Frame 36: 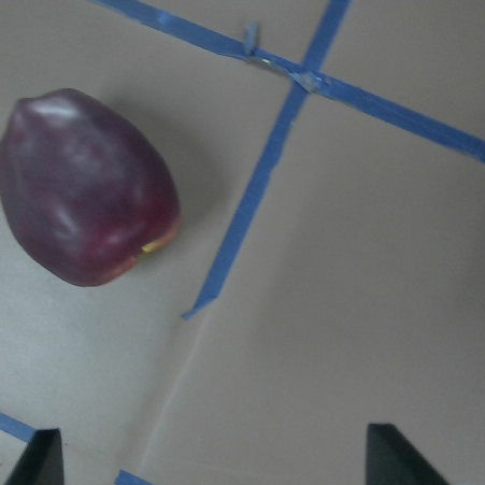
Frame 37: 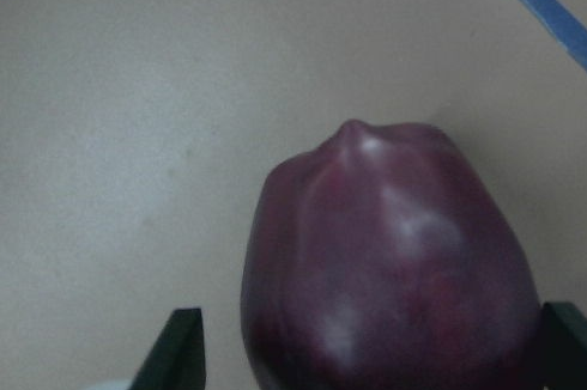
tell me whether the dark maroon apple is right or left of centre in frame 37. right
